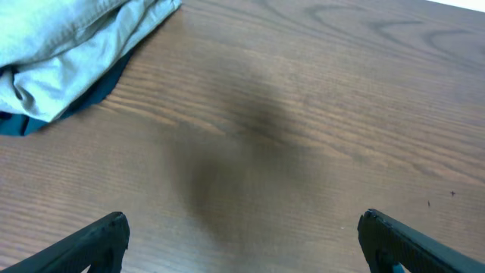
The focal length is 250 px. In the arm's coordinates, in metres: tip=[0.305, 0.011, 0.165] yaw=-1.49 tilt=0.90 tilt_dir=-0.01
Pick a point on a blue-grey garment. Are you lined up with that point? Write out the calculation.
Blue-grey garment: at (19, 124)
Where the gripper would land, going straight down: (222, 241)
Error right in the image ≈ -0.213 m
Error up in the image ≈ 0.106 m
Image right, in the arm's axes = (cos(yaw), sin(yaw)) = (cos(-1.49), sin(-1.49)) = (0.081, -0.997)
Image up, in the arm's axes = (-sin(yaw), cos(yaw)) = (0.997, 0.081)
Move = error right × image right + error up × image up = -0.213 × (0.081, -0.997) + 0.106 × (0.997, 0.081) = (0.088, 0.221) m
Goal = tip + move = (0.305, 0.011) + (0.088, 0.221) = (0.393, 0.232) m
Length of the move = √(0.088² + 0.221²) = 0.238 m
Lined up (within 0.02 m)? 0.238 ≥ 0.02, so no
